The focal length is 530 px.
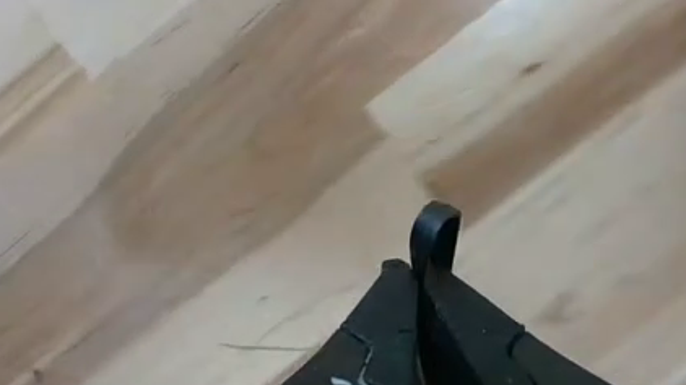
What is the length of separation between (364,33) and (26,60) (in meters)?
0.086

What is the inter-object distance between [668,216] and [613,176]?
24 mm

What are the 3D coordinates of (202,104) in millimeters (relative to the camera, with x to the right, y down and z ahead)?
(-37, -23, 141)

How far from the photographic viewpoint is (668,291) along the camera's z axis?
0.163m

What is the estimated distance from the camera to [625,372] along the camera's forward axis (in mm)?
169

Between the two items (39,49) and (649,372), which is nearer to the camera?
(39,49)

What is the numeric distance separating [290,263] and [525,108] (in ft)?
0.261

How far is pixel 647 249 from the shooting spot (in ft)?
0.521

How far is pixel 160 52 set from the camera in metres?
0.138

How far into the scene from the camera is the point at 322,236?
14.9cm

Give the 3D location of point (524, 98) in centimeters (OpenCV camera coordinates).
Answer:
(5.0, -2.6, 14.5)

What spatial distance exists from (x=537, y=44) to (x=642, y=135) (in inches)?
1.67

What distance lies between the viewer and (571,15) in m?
0.142

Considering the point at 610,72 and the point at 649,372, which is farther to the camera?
the point at 649,372

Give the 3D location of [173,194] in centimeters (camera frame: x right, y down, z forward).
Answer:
(-4.6, 0.0, 14.6)

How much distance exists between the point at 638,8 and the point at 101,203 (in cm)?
15.7

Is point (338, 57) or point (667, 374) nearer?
point (338, 57)

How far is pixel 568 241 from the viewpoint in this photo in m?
0.155

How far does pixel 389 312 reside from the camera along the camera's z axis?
0.257 feet

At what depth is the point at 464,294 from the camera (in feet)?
0.281

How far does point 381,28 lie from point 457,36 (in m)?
0.021
